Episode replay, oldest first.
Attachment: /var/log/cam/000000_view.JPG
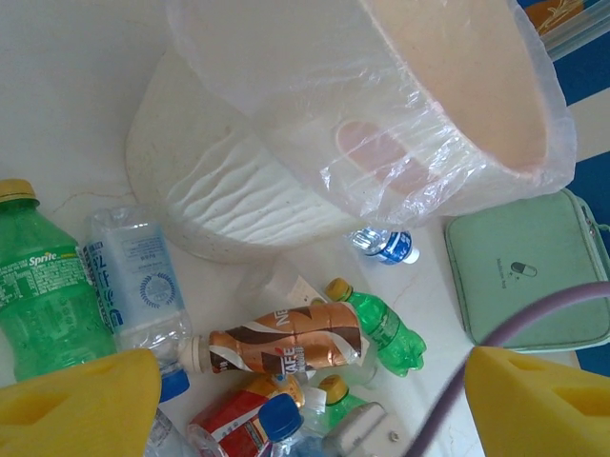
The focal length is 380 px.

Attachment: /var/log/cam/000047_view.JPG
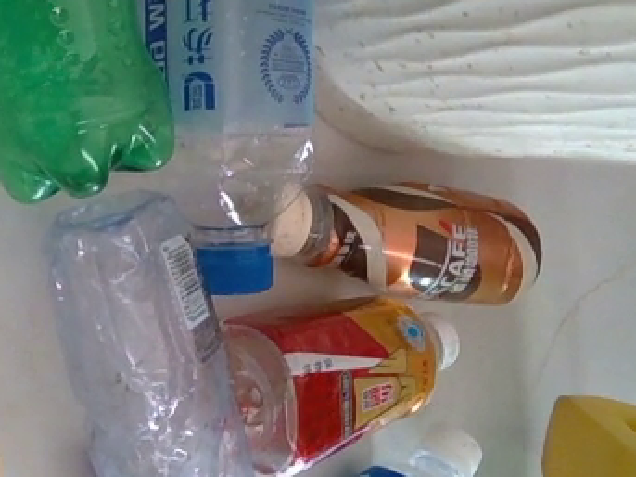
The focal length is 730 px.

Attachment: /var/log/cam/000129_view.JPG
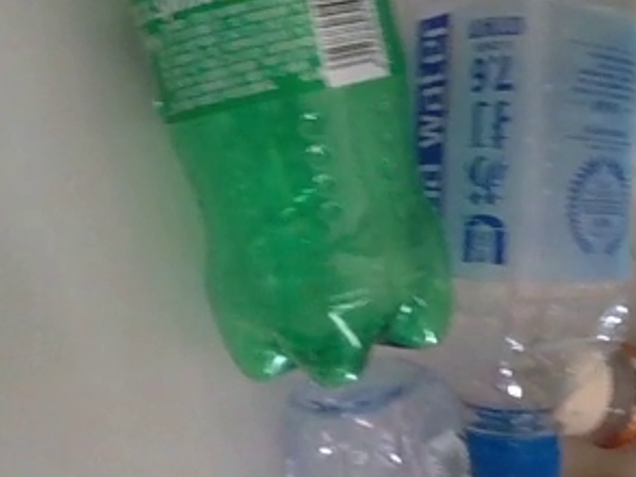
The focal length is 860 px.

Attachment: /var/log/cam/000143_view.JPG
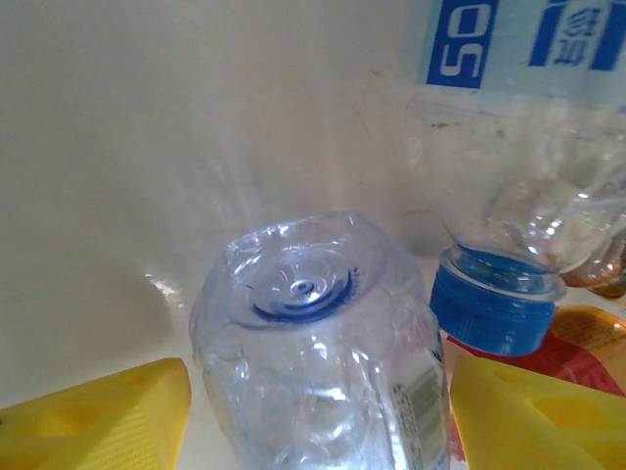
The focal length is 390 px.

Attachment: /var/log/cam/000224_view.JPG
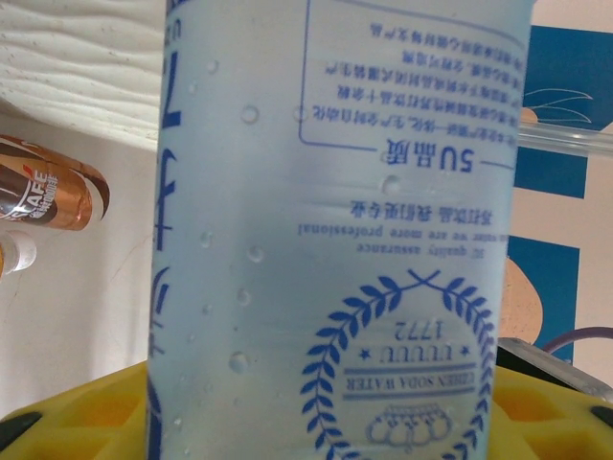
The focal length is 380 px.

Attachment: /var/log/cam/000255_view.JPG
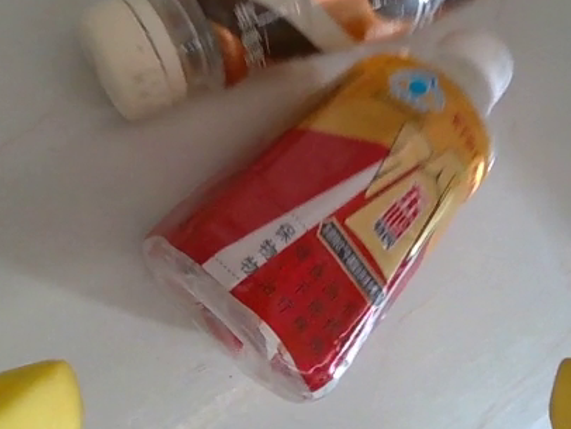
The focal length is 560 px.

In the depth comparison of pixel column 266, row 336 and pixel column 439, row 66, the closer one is pixel column 266, row 336.
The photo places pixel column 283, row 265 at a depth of 12.9 centimeters.
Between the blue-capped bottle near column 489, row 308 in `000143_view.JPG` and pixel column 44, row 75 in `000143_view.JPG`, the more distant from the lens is the blue-capped bottle near column 489, row 308 in `000143_view.JPG`.
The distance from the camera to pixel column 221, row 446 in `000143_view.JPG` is 12.6 centimeters.
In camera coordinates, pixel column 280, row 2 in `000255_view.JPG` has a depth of 14.8 centimeters.
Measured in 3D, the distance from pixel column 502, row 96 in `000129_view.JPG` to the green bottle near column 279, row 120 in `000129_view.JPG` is 7.1 centimeters.
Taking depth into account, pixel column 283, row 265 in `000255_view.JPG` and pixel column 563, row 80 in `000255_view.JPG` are 20.9 centimeters apart.
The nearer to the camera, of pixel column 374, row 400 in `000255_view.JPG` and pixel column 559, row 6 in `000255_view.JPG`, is pixel column 374, row 400 in `000255_view.JPG`.
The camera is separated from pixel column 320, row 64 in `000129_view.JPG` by 18.3 centimeters.
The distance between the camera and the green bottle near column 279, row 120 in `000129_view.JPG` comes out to 18.5 centimeters.
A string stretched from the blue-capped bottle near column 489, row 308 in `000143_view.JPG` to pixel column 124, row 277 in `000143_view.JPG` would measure 9.0 centimeters.
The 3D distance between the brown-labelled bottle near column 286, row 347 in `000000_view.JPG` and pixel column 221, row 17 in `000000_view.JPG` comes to 25.4 centimeters.
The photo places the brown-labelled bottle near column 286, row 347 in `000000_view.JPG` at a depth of 32.6 centimeters.
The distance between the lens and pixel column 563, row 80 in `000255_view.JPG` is 26.4 centimeters.
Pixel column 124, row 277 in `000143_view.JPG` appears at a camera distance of 9.0 centimeters.
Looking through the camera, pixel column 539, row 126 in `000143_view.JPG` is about 7.0 centimeters away.
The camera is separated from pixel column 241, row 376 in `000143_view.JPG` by 8.3 centimeters.
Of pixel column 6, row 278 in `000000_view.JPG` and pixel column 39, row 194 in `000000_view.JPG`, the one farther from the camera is pixel column 39, row 194 in `000000_view.JPG`.
